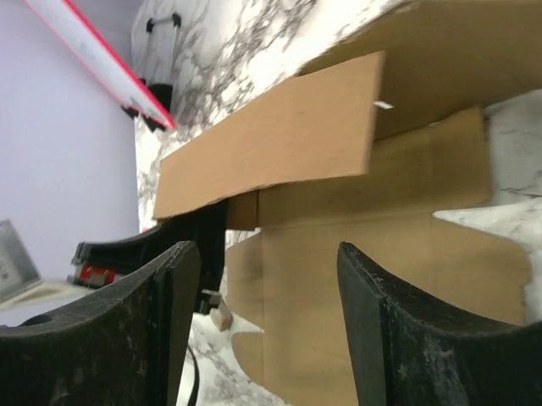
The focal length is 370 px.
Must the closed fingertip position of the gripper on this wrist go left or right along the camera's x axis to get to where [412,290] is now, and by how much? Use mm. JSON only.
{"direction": "right", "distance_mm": 38}

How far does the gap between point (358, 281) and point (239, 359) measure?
298 mm

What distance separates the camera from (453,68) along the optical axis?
142mm

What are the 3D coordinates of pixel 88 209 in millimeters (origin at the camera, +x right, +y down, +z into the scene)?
(-341, 12, 693)

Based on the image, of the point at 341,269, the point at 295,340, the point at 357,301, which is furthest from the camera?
the point at 295,340

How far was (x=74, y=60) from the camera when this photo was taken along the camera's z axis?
2.446 feet

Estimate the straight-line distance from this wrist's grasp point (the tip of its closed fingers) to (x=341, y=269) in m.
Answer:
0.03

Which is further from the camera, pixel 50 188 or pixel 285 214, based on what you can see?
pixel 50 188

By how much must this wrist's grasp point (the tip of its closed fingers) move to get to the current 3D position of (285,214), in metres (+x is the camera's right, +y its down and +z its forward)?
(0.014, -0.010, 0.154)

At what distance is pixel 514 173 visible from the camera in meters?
0.16

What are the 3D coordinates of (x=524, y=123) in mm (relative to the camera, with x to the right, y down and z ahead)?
(113, -35, 159)

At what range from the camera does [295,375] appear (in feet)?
0.95

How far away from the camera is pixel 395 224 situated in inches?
8.43

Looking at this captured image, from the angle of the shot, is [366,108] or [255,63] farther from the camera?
[255,63]

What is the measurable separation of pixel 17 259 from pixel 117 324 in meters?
0.18

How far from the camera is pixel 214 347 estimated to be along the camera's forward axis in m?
0.41

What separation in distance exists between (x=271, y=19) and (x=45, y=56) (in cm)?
59.5

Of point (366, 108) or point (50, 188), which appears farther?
point (50, 188)

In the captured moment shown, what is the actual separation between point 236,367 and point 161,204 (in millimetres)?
200

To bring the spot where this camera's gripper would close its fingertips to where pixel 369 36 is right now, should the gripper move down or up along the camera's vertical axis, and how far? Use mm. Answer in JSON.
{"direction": "up", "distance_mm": 78}

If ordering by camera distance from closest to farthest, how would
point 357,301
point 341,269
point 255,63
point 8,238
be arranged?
point 357,301, point 341,269, point 8,238, point 255,63

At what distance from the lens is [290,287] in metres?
0.30

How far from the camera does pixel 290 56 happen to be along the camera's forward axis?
0.30 metres

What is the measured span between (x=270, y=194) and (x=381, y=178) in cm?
12.1

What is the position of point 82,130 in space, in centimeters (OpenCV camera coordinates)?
(-36.6, -14.1, 72.1)

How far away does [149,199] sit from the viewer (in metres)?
0.64

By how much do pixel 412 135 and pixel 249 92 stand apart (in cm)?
19.7
